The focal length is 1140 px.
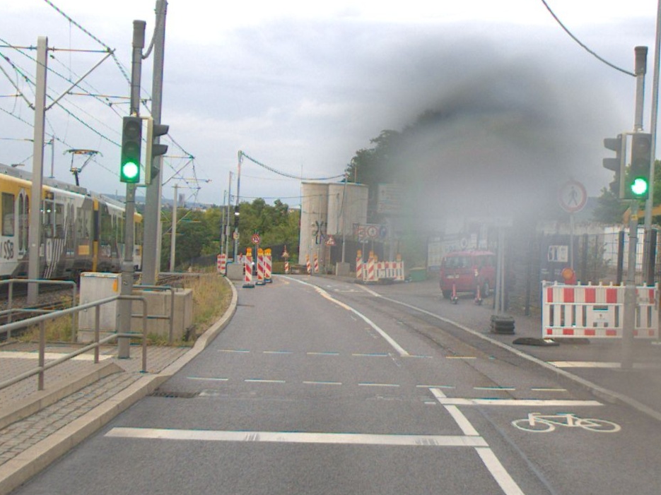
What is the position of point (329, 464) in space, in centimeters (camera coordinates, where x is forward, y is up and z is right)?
(836, -152, -1)

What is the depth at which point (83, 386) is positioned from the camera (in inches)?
448

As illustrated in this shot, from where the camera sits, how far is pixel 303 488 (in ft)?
24.7

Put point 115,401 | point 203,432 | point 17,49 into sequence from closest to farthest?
1. point 203,432
2. point 115,401
3. point 17,49

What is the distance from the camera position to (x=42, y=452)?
804cm

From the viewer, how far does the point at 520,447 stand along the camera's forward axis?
9.32m

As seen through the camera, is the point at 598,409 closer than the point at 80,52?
Yes

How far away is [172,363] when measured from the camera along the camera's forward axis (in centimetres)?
1532

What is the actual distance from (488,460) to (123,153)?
8.46 m

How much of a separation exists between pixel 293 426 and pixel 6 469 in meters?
3.35

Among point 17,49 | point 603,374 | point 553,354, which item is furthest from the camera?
point 17,49

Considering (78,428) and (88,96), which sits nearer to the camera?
(78,428)

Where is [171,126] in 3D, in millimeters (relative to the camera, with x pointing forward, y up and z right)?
(15981, 1609, -2216)

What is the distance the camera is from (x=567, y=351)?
60.9 feet

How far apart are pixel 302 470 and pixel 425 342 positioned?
41.4 ft

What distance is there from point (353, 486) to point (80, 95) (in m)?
28.3

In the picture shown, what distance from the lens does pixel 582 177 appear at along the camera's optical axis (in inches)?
845

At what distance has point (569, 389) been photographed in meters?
13.6

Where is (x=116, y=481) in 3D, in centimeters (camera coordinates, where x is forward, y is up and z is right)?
(767, -150, -143)

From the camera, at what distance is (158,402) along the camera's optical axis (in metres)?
11.6

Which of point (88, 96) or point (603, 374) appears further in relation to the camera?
point (88, 96)

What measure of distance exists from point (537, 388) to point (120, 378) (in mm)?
4929

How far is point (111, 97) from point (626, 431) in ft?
87.2
